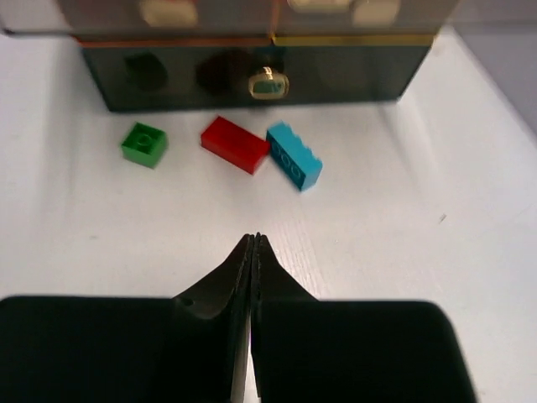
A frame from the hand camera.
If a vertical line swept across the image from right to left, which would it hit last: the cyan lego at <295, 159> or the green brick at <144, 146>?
The green brick.

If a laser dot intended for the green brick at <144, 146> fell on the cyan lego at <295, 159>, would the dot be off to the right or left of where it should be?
Right.

